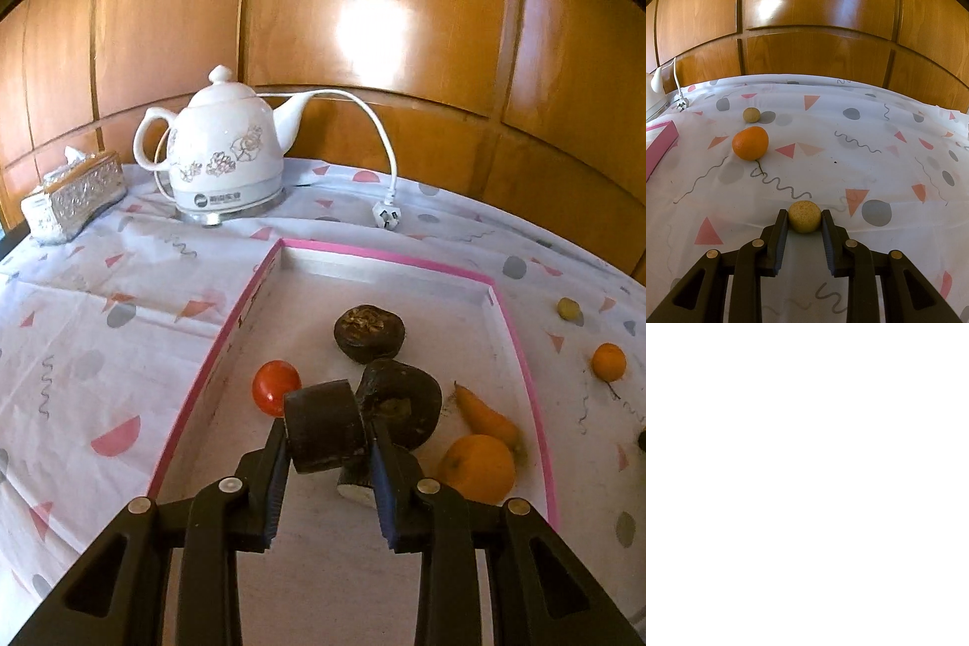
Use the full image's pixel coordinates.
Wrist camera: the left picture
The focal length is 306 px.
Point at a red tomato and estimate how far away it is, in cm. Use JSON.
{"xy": [273, 386], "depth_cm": 14.9}
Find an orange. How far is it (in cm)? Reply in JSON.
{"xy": [477, 467], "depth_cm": 11.5}
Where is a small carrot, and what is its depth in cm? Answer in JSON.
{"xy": [487, 417], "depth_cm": 15.5}
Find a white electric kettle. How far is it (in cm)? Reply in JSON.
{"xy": [226, 149], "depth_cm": 26.2}
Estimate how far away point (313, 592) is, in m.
0.104
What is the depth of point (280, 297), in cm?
23.0
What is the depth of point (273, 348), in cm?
19.6
